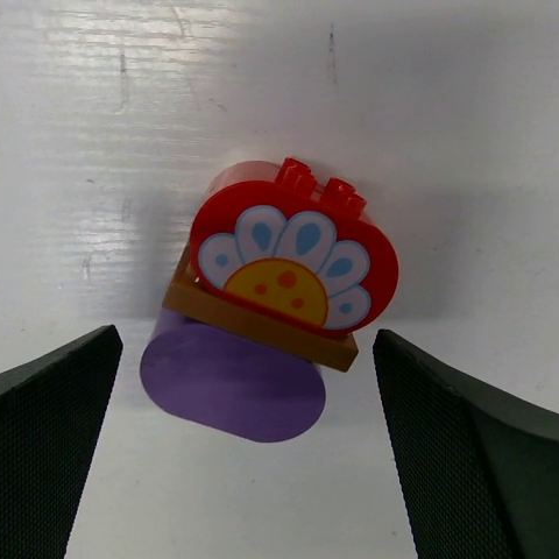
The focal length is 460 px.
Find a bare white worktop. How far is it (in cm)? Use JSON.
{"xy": [33, 140], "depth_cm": 14.8}
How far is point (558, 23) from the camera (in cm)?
13.4
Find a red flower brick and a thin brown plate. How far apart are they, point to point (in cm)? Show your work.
Red flower brick: at (294, 249), depth ≈ 13.1 cm
Thin brown plate: at (262, 323), depth ≈ 14.1 cm
Offset across the image ≈ 2.4 cm
Depth offset = 14.1 - 13.1 = 1.0 cm
Total distance = sqrt(offset across the image^2 + depth offset^2) = sqrt(2.4^2 + 1.0^2) = 2.6 cm
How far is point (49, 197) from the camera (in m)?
0.156
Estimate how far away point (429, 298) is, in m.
0.172
